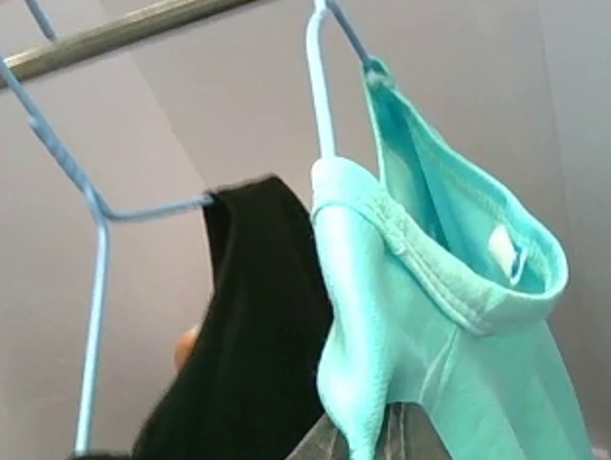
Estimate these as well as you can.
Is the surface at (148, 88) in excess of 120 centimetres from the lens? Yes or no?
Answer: no
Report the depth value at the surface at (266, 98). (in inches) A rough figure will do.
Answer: 28 inches from the camera.
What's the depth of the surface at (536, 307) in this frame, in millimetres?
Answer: Roughly 179 millimetres from the viewpoint.
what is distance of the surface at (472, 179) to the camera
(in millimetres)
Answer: About 206 millimetres.
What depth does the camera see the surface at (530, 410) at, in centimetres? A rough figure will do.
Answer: Roughly 18 centimetres.
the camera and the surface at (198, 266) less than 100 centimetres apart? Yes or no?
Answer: yes
